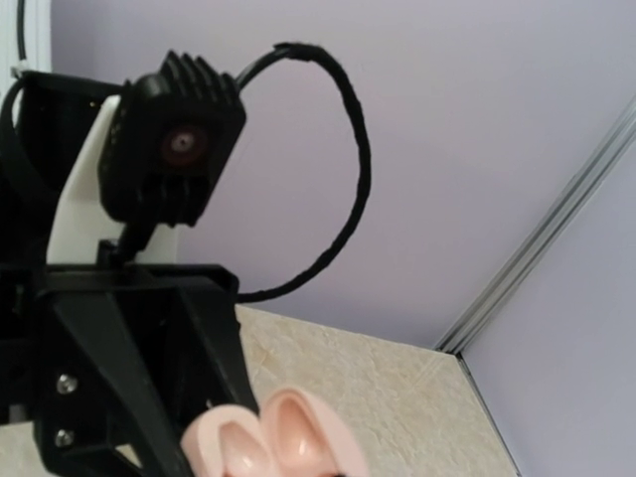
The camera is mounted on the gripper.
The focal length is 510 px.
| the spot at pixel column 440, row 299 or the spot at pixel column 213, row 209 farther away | spot at pixel column 440, row 299 |
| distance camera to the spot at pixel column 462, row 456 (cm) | 68.6 |
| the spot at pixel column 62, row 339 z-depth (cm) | 13.7 |
